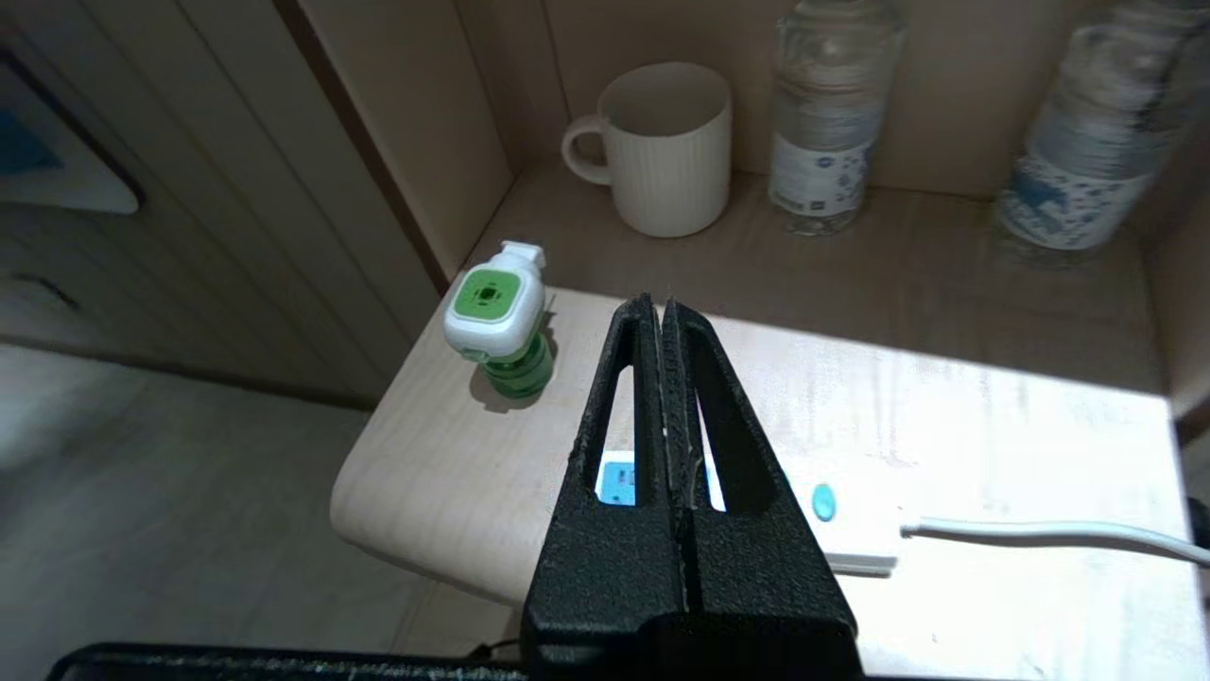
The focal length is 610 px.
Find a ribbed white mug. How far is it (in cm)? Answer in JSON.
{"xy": [662, 119], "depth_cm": 44.8}
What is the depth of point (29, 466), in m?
1.358
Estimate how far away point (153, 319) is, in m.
1.191
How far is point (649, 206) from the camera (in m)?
0.443
